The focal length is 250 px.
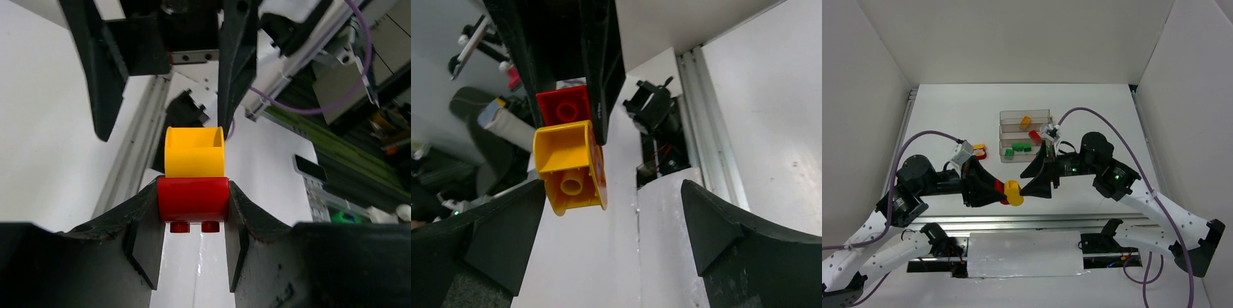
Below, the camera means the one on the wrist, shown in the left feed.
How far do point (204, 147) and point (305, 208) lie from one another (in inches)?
27.87

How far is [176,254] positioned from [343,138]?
12.994 ft

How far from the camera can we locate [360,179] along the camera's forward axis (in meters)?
3.280

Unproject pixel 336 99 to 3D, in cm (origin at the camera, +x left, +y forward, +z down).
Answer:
(-198.1, 379.6, -85.9)

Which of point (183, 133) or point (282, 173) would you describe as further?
point (282, 173)

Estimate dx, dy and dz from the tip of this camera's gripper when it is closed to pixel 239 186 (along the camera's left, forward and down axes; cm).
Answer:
(-9.5, 52.2, 6.1)

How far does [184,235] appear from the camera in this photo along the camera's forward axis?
50.8 centimetres

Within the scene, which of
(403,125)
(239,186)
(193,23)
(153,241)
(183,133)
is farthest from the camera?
(403,125)

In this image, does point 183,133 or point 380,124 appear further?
point 380,124

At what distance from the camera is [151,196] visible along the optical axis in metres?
0.112

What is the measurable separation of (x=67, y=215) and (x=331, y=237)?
0.473 meters

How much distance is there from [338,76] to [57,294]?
4.528 meters

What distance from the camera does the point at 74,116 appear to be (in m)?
0.541

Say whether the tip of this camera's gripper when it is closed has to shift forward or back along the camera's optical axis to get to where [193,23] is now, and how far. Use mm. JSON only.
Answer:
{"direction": "forward", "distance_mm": 45}

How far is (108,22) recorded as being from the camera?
18.3 centimetres

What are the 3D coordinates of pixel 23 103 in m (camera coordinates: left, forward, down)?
(0.364, 0.498, -0.107)

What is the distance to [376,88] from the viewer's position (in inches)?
25.91

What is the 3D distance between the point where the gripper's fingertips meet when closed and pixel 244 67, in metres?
0.095

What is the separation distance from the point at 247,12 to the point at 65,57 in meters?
0.622

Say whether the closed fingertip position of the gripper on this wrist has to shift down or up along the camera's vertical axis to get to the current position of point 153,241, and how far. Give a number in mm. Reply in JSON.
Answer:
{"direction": "down", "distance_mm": 20}

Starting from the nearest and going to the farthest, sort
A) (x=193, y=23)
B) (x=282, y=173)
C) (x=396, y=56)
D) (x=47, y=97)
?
(x=193, y=23) → (x=47, y=97) → (x=282, y=173) → (x=396, y=56)

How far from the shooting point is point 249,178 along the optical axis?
0.704 meters

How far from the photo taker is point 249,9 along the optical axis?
5.92 inches

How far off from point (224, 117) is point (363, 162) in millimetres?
4175

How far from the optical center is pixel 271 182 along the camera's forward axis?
74.3 centimetres

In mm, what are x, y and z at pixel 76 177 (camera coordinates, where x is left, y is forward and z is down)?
(240, 468, 40)

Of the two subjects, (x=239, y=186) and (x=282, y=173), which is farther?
(x=282, y=173)
